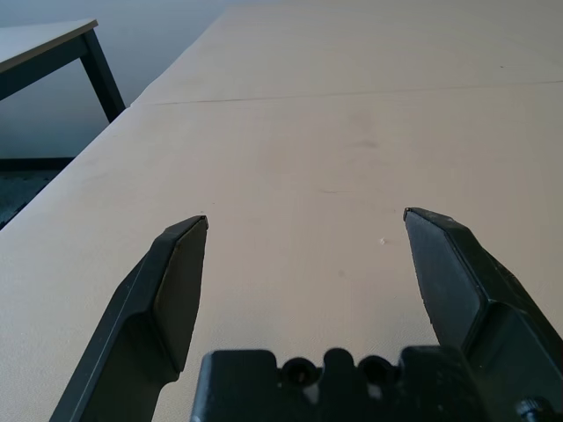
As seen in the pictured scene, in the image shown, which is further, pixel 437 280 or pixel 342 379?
pixel 437 280

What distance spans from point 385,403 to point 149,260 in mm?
65

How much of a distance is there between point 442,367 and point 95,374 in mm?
63

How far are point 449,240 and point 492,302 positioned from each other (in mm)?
23

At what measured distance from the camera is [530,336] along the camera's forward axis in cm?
6.7

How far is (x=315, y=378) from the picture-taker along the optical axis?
0.06 metres

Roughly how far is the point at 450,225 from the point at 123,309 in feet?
0.29

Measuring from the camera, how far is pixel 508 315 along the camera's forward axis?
0.238 ft

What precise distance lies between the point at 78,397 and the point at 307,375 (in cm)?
4.0

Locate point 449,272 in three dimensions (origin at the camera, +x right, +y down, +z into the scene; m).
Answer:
(0.044, 0.015, 0.090)

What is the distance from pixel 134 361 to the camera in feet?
0.25

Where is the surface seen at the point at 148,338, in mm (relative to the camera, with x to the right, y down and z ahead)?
(-31, 29, 79)

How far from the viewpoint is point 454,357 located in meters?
0.06

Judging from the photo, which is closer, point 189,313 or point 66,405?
point 66,405

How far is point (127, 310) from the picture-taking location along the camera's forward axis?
0.08m

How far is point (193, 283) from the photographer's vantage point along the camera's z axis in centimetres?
10.6

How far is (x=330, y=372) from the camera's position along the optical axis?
0.198ft

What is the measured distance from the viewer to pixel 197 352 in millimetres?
162

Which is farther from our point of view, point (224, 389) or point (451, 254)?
point (451, 254)

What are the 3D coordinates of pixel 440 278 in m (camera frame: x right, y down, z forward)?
(0.044, 0.018, 0.095)

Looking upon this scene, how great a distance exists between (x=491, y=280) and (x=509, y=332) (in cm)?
1.1
